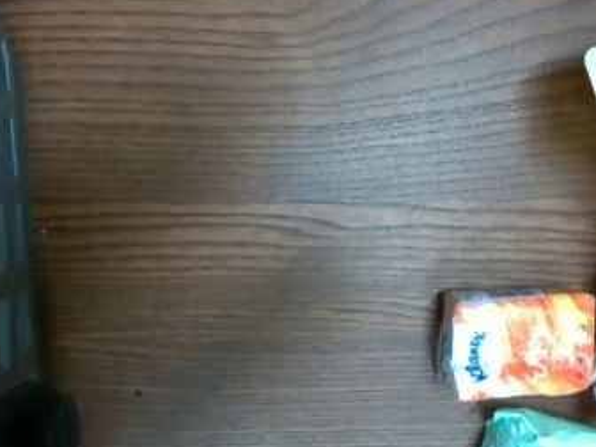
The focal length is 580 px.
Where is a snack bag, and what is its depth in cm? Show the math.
Pixel: (515, 334)
Edges: (439, 345), (593, 345)
Span in pixels = 593 - 439 = 154 px
True span: about 7.9 cm
Depth = focal length * true span / span in pixels = 580 * 7.9 / 154 = 29.8 cm
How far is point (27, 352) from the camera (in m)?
0.250
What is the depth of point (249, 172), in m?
0.299
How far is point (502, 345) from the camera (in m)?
0.289
